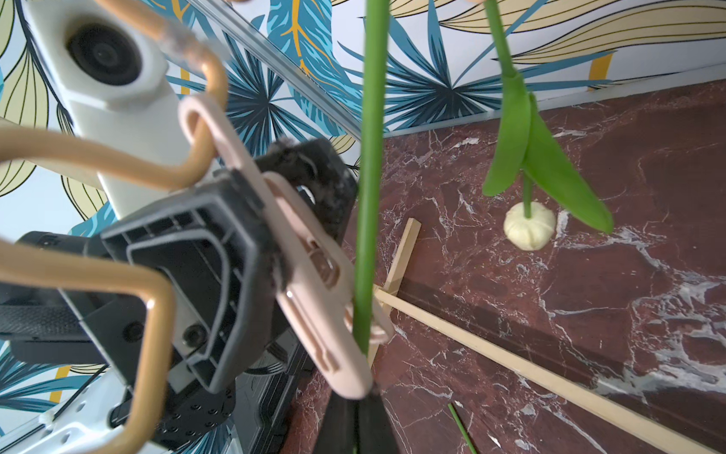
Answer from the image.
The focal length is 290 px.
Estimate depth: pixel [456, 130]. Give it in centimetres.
Around 55.2 centimetres.
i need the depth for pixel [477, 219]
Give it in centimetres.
Around 44.3 centimetres.
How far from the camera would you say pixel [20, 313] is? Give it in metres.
Around 0.133 metres.
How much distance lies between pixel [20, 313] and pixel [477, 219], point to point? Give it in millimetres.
Around 462 millimetres.
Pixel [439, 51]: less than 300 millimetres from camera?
No.
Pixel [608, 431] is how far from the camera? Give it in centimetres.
Around 26.3 centimetres.
